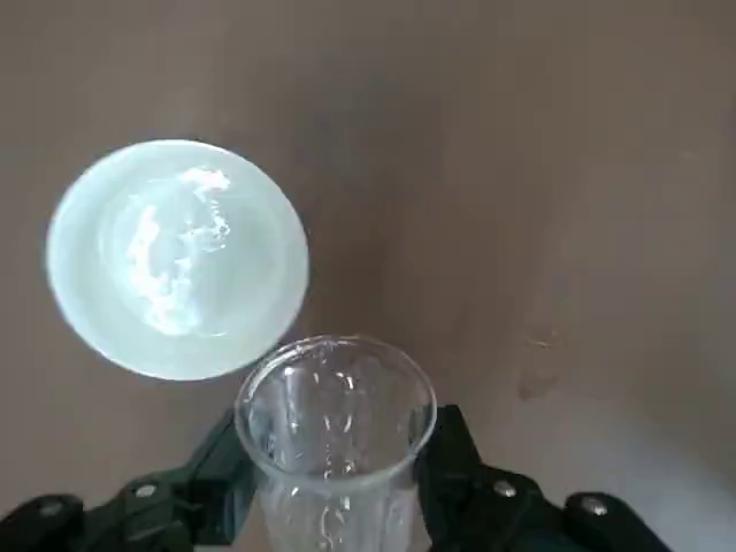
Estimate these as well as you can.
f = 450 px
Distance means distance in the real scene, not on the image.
How far is point (490, 460) away from point (676, 299)?
Answer: 198 millimeters.
From the camera's point of view, is point (676, 299) or point (551, 28) farther away?
Answer: Point (676, 299).
Relative to the camera, is point (665, 176) farther off than point (284, 244)? Return a boolean.
Answer: True
dist point (69, 358) to point (551, 28)?
Answer: 363 millimeters.
Now find how far point (665, 176) is from point (284, 244).
Answer: 290 millimeters.
Point (490, 460) — depth?
Answer: 338 millimeters.
Camera distance of point (360, 129)?
Answer: 272 millimeters.
Camera-to-point (69, 358) range?
Answer: 255 millimeters.
